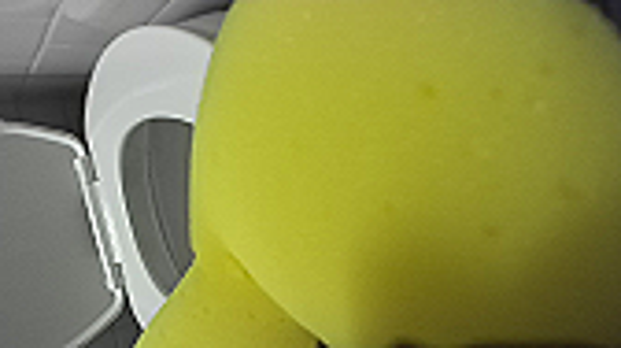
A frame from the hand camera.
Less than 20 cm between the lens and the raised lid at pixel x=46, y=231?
no

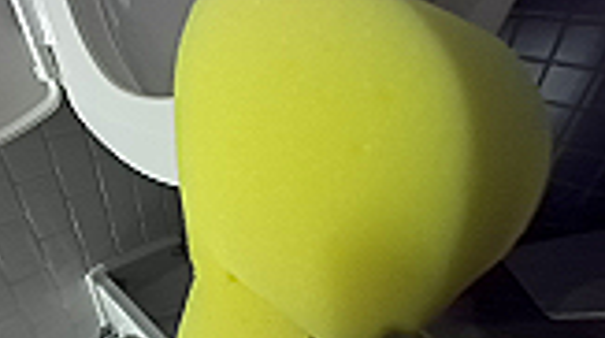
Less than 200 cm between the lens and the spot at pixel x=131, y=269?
yes

